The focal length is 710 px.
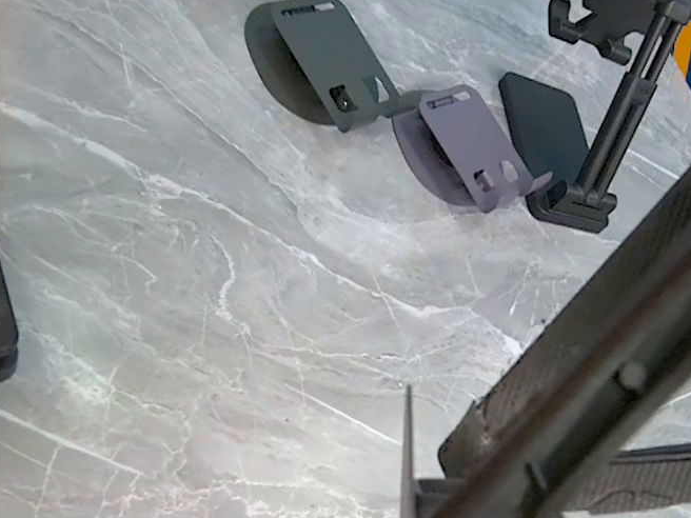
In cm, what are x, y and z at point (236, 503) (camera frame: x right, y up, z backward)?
(-4.6, -9.8, -29.3)

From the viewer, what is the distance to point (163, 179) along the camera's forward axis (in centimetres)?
36.0

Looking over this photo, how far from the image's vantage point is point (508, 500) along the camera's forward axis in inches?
3.41

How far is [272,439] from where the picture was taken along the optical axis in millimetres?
314

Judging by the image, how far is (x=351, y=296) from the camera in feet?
1.23

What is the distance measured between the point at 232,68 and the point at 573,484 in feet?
1.19

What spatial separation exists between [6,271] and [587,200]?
344 millimetres

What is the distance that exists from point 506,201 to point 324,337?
6.27 inches

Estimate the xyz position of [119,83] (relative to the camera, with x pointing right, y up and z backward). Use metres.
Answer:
(-0.108, 0.076, -0.377)

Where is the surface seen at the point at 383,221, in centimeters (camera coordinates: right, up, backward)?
(2.3, 1.7, -41.2)

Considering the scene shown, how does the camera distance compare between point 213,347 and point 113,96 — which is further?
point 113,96

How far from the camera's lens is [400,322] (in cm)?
38.1

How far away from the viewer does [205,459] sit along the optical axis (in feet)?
0.97

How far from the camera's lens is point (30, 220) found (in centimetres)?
31.9

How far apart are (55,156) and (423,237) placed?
0.636ft

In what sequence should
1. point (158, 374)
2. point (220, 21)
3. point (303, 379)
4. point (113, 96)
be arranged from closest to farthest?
1. point (158, 374)
2. point (303, 379)
3. point (113, 96)
4. point (220, 21)

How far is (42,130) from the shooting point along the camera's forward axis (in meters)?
0.34

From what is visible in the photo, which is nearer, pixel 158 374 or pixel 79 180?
pixel 158 374

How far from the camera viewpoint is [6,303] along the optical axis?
27.4 cm

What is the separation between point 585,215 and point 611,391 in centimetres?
42.3

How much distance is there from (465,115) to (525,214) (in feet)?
0.24

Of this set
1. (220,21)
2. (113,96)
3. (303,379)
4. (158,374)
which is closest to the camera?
(158,374)
